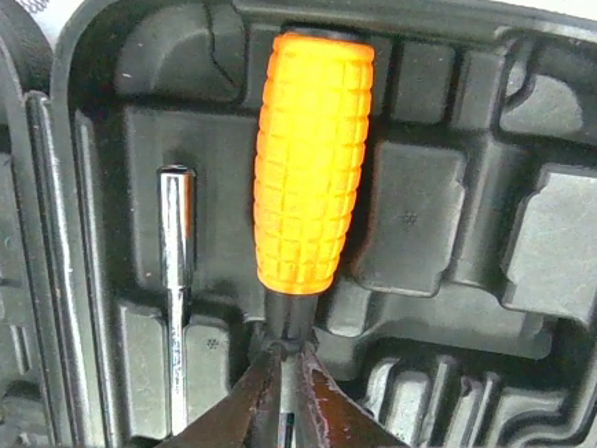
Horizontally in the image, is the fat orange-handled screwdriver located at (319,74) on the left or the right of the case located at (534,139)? Left.
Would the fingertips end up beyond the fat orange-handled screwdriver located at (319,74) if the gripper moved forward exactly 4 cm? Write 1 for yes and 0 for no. 1
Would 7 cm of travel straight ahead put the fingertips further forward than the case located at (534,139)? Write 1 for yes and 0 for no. 1
